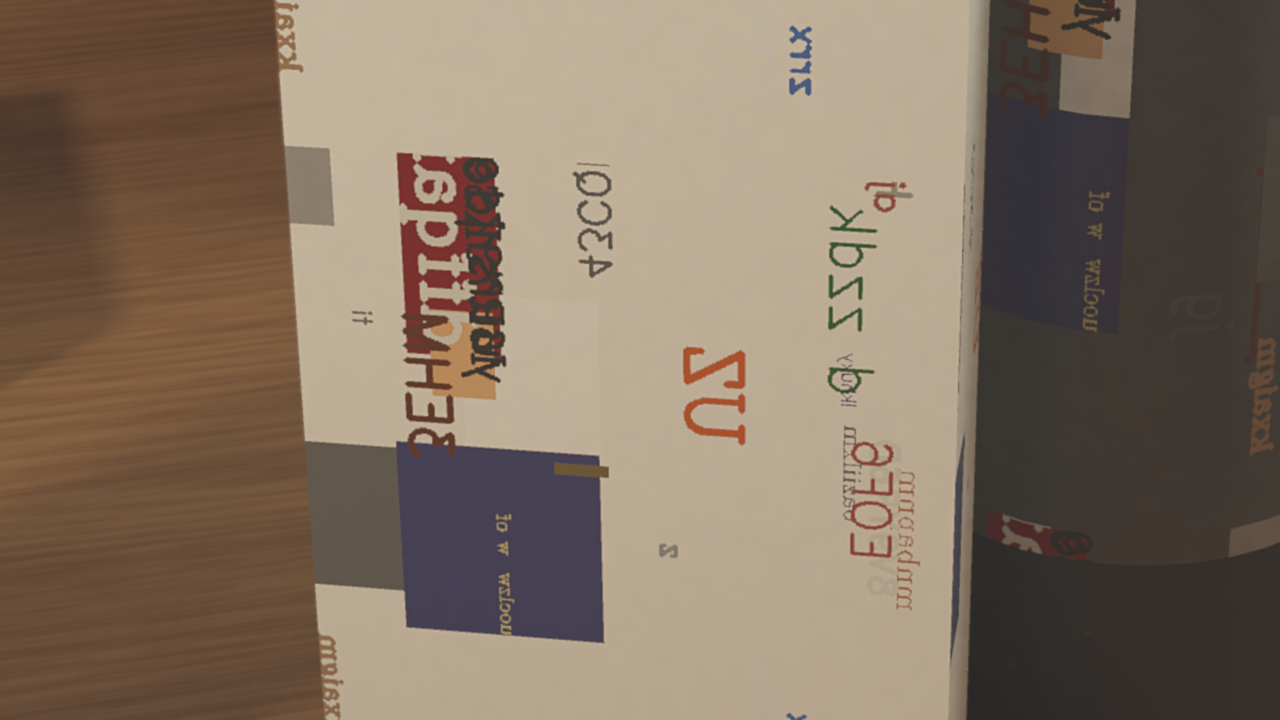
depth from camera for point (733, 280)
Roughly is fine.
Approx. 50 centimeters
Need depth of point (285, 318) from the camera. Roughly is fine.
Approx. 72 centimeters
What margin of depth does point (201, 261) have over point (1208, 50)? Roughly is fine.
Approx. 22 centimeters
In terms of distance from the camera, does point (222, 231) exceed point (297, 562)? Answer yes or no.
Yes
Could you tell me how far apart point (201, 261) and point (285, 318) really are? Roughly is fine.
Approx. 3 centimeters
